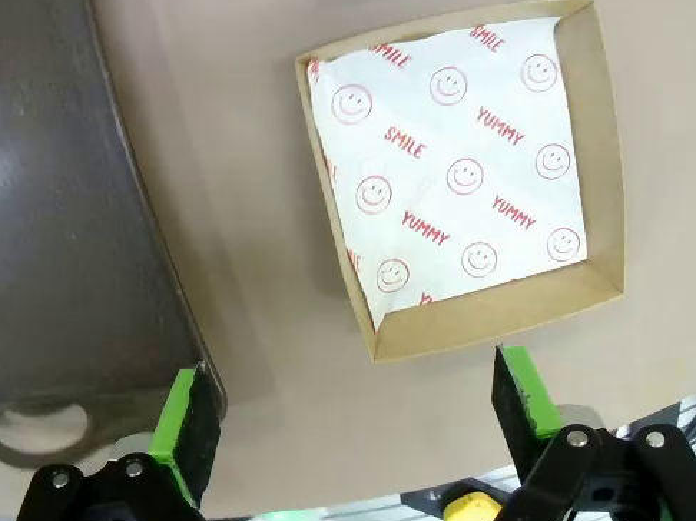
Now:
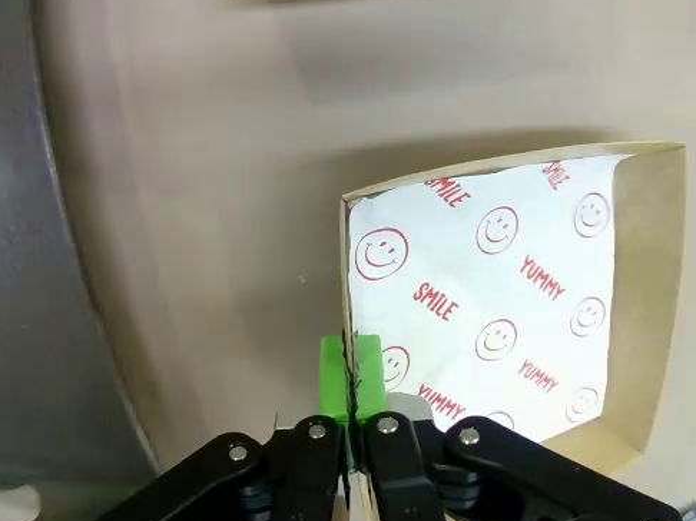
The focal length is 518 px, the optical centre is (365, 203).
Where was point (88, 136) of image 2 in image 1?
[129, 54]
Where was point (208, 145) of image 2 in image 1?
[234, 49]
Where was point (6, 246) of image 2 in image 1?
[56, 161]
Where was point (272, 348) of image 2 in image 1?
[299, 224]
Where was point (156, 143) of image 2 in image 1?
[190, 52]
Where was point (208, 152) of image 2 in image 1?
[235, 55]
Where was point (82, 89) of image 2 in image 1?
[122, 15]
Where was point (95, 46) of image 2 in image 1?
out of view
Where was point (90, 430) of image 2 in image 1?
[136, 329]
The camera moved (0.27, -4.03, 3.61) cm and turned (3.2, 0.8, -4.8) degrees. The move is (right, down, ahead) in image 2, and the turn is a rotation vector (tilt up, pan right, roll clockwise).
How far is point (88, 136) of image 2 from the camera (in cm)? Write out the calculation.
In image 1: (129, 54)
Lens distortion: too large to triangulate
Depth ~ 18.7 cm
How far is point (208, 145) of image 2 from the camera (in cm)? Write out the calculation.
In image 1: (234, 49)
Lens distortion: too large to triangulate
Depth ~ 19.1 cm
